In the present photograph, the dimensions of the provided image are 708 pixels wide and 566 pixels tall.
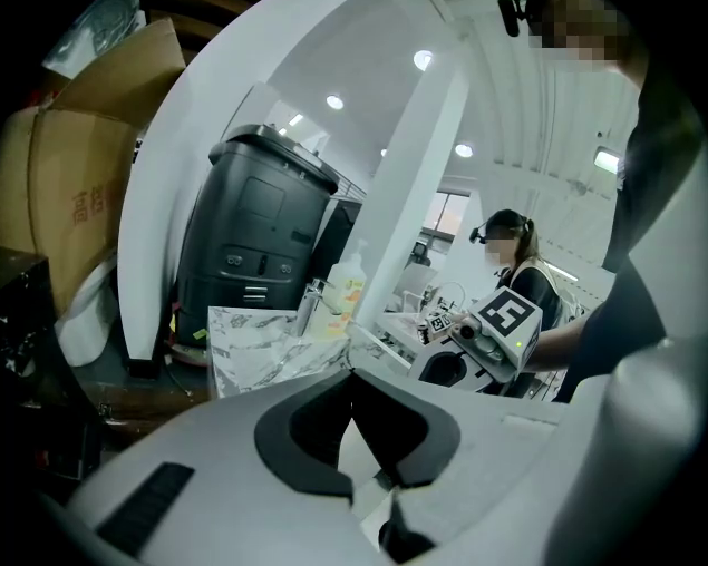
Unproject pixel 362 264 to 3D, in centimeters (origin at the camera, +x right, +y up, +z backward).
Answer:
(3.9, 8.1, -73.5)

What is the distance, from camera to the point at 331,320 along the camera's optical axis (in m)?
0.47

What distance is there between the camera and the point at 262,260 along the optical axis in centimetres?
63.4

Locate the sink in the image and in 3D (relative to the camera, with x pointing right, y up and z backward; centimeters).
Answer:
(264, 341), at (-21.2, -14.0, -36.3)

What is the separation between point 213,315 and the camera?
11.73 inches

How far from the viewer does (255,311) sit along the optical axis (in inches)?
15.54

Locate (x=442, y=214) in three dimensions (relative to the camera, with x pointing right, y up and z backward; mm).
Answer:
(3019, 2349, -5156)

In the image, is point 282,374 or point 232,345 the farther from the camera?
point 282,374

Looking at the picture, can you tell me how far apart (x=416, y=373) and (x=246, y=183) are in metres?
0.71

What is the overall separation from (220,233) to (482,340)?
746 millimetres

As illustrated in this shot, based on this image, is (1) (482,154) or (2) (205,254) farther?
(1) (482,154)

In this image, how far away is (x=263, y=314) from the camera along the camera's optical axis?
1.316ft

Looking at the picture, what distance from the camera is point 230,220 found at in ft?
1.62

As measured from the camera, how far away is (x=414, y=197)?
2.118ft

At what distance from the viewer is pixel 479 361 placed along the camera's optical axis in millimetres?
162

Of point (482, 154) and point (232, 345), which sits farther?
point (482, 154)

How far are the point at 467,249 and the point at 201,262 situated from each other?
5.63 m

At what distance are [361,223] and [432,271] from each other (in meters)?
1.21
